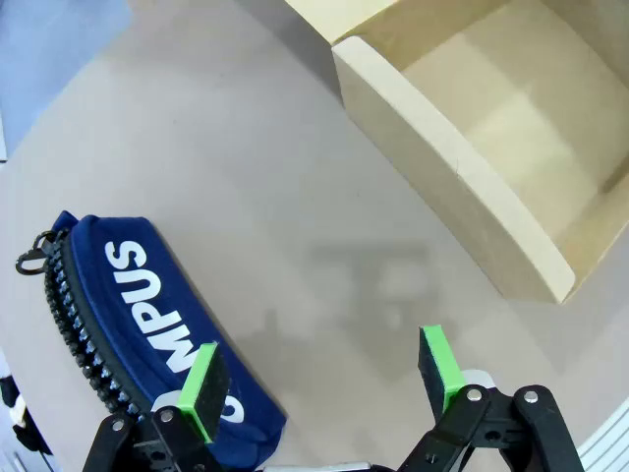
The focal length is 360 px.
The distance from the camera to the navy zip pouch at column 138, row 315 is 20.9 cm.
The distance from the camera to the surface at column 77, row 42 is 32.5 cm.
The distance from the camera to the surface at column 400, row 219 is 24.6 cm.
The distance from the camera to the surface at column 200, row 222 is 26.8 cm.
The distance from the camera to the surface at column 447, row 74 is 25.0 cm.
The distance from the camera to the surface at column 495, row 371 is 22.4 cm.
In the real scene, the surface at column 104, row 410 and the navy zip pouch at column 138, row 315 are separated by 14.7 cm, point to point.
